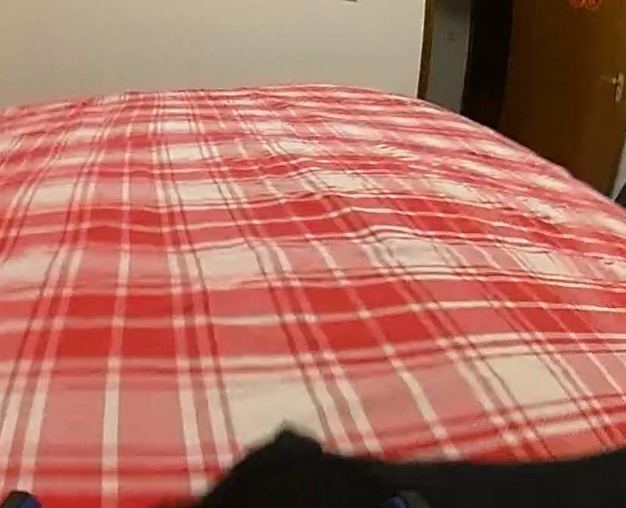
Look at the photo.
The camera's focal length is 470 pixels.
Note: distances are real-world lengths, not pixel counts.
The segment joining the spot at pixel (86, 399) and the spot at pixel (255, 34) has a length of 1.72 m.
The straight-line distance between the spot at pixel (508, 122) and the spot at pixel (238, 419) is 2.52 m.
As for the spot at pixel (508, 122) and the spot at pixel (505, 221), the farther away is the spot at pixel (508, 122).
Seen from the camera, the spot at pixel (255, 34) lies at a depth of 1.65 m.
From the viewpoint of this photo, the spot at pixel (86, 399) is 0.20 m away.
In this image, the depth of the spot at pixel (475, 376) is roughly 0.25 m.
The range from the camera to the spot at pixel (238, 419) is 0.20 m.
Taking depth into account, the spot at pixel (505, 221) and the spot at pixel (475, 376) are 0.29 m apart.
